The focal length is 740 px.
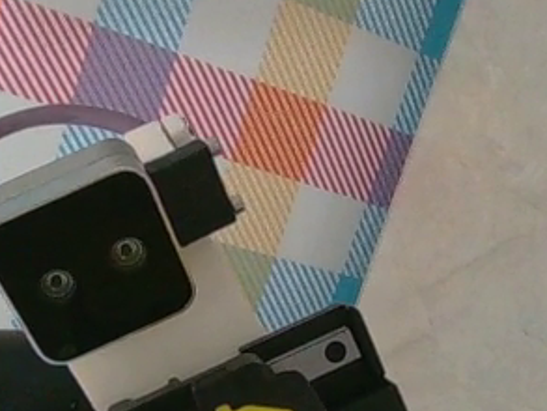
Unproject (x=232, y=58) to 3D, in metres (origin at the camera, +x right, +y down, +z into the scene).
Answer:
(-0.043, -0.149, 0.768)

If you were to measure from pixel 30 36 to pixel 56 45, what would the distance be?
0.084 feet

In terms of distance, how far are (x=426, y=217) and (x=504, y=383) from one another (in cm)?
19.9

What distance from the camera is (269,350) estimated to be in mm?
196

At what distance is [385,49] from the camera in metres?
0.832

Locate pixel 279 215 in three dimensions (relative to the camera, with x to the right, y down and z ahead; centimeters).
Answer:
(0.5, 1.2, 81.9)

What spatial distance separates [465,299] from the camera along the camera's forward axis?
64.5 cm

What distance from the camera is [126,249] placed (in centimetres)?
17.0

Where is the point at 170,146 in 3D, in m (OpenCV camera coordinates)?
(-0.024, -0.014, 0.173)

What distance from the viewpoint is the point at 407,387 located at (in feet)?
2.221

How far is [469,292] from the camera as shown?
64.3 centimetres

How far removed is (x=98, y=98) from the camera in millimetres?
723

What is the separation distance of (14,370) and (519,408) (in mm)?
423

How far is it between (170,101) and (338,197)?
221mm

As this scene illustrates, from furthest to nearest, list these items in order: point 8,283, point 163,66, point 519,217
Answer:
point 163,66 > point 519,217 > point 8,283

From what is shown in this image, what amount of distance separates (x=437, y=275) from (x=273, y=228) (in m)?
0.204

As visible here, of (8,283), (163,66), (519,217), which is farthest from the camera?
(163,66)

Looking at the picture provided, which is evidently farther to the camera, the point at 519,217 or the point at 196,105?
the point at 196,105

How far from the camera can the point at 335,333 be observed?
19.7cm

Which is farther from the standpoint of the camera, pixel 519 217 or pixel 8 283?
pixel 519 217

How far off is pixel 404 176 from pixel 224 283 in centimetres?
61.1

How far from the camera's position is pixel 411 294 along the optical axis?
2.342 feet

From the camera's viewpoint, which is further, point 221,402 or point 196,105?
point 196,105
